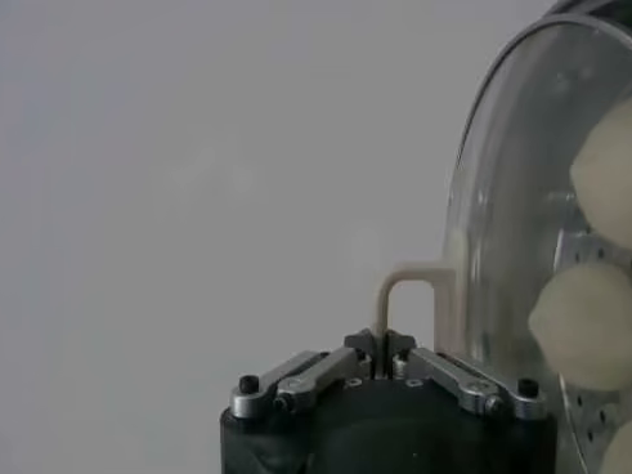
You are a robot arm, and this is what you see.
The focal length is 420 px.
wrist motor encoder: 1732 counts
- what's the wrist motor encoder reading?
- 1732 counts
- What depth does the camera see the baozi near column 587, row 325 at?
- Approximately 219 millimeters
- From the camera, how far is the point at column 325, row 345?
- Approximately 511 millimeters
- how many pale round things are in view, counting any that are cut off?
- three
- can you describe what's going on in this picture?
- a black gripper with metal linkages is at the bottom, with its fingers at a beige handle on a clear, curved cover. pale round bun-like things sit behind the cover on the right, near a metal surface with holes in it. the rest of the view is a plain greyish-white background.
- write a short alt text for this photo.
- a robot gripper at the beige handle of a clear cover with pale round buns behind it.
